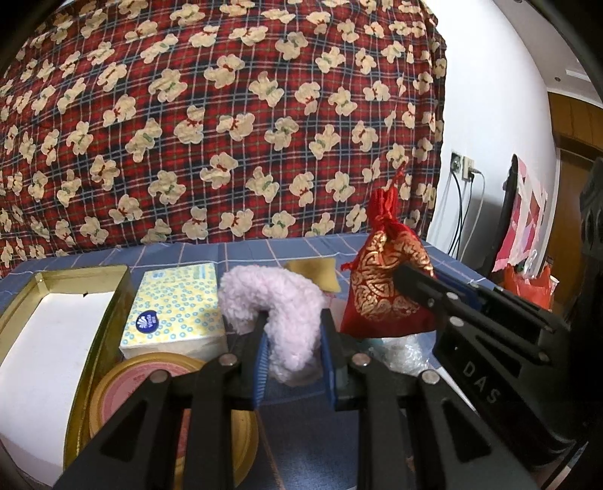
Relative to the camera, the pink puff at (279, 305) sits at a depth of 102 mm.
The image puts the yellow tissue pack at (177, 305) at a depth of 183 mm.
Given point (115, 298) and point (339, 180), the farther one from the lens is point (339, 180).
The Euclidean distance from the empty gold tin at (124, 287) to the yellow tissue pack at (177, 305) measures 104 mm.
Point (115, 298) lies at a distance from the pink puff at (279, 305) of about 201 mm.
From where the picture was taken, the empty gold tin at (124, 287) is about 218 mm away.
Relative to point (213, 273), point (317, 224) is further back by 306 mm.
